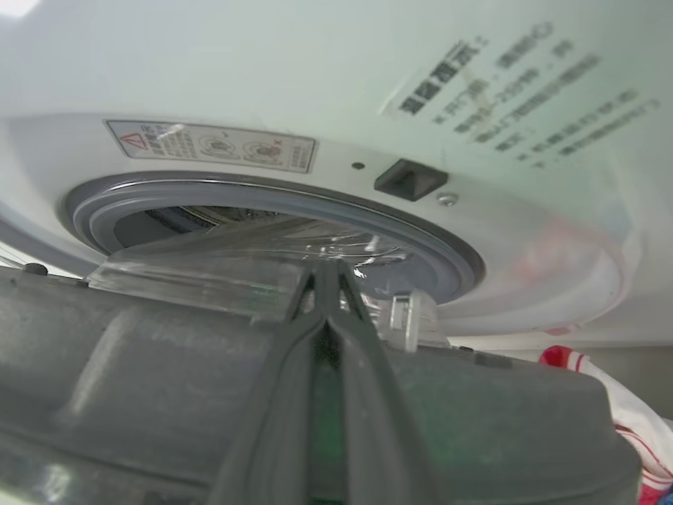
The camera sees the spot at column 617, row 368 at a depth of 43.0cm.
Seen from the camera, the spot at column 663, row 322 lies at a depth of 27.5cm.
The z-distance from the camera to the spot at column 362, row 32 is 6.6cm.
